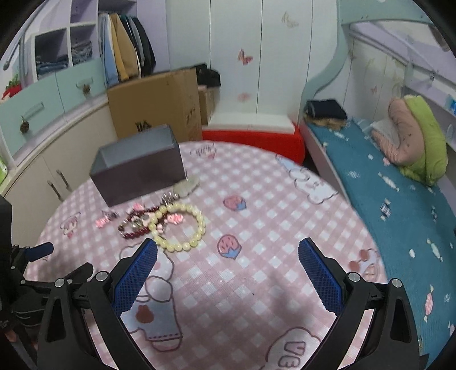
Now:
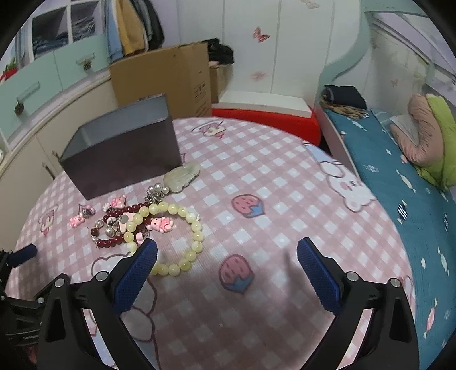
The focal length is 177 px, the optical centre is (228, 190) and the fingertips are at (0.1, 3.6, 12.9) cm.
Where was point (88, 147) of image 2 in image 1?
[108, 167]
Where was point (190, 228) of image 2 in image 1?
[196, 220]
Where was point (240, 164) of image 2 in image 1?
[228, 176]
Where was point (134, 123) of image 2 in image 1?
[147, 149]
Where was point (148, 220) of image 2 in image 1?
[165, 216]
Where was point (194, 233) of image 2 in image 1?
[198, 222]
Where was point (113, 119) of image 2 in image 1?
[127, 144]
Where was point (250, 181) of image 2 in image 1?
[236, 187]
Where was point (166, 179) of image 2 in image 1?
[175, 188]
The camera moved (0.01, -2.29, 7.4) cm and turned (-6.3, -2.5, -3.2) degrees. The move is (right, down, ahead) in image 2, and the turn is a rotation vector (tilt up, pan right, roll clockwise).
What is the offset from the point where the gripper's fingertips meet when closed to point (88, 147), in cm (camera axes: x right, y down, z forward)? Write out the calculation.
Same point in image 1: (108, 167)
Lens distortion: too large to triangulate
Estimated depth ~ 13.6 cm
Right of the camera ~ -14.6 cm
Down from the camera ~ -4.5 cm
Offset = (right, down, depth) - fingertips = (-14.6, -4.5, 13.6) - (0.1, 3.6, 12.9) = (-14.7, -8.1, 0.7) cm
Is that point where the fingertips would close? no
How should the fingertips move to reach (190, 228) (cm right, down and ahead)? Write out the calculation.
Same point in image 1: (196, 220)
Lens distortion: small
Corrected for the turn = (196, 220) rotated by (6.3, 2.5, 3.2) degrees = (203, 199)
Disparity in y = 199 - 228 = -29 px
Pixels from centre = 199 - 190 = 9 px
Depth = (focal length * move down - pixels from centre * move ahead) / disparity = (177 * (-2.29) - 9 * 7.4) / (-29) = (-405.33 - 66.6) / (-29) = -471.93 / (-29) = 16.3 cm
Right of the camera ~ -3.6 cm
Down from the camera ~ 3.7 cm
Offset = (right, down, depth) - fingertips = (-3.6, 3.7, 16.3) - (0.1, 3.6, 12.9) = (-3.7, 0.1, 3.4) cm
Is that point where the fingertips would close? no
